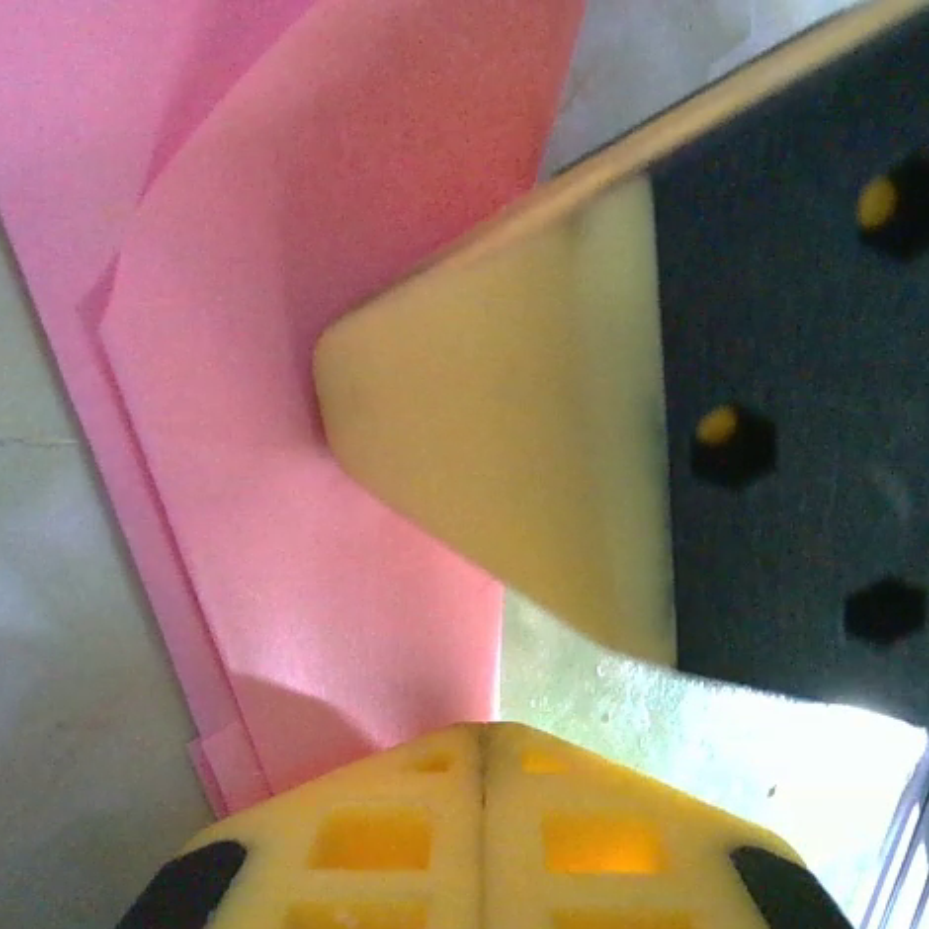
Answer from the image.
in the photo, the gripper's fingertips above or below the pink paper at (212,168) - below
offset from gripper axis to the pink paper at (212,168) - left by 2.5 cm, up by 6.2 cm
